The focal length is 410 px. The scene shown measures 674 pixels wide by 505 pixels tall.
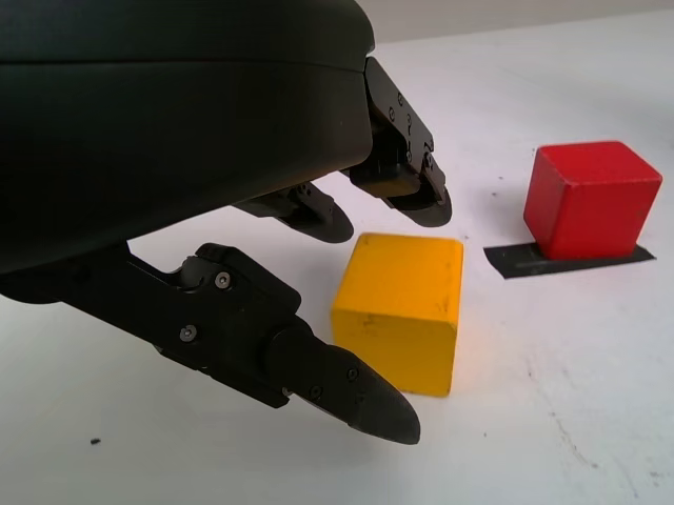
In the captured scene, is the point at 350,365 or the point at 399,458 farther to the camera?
the point at 399,458

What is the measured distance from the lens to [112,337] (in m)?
0.22

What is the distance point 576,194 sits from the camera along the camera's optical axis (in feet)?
0.69

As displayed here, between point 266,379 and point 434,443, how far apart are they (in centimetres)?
10.1

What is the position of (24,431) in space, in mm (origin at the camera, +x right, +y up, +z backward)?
(-138, -81, -181)

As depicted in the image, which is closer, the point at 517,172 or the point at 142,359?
the point at 142,359

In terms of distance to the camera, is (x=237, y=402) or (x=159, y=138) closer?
(x=159, y=138)

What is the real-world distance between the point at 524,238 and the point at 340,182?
0.460 ft

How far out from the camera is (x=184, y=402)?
186 mm

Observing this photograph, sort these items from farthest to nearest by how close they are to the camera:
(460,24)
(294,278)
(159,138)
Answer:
(460,24)
(294,278)
(159,138)

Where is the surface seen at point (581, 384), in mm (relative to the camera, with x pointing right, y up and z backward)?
(106, -59, -177)

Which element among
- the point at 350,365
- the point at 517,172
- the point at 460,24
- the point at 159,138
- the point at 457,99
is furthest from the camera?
the point at 460,24

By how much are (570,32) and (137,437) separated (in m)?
0.66

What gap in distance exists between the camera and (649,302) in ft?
0.68

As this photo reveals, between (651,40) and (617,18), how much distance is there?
0.376 ft

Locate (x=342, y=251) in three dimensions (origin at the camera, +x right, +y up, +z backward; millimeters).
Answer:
(3, -2, -262)

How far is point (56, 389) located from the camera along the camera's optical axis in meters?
0.20

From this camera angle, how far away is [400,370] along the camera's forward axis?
170mm

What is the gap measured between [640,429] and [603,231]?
107 mm

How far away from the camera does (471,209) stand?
0.28 m

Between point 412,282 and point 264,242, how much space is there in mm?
139

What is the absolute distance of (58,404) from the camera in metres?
0.19

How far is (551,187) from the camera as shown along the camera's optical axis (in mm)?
228
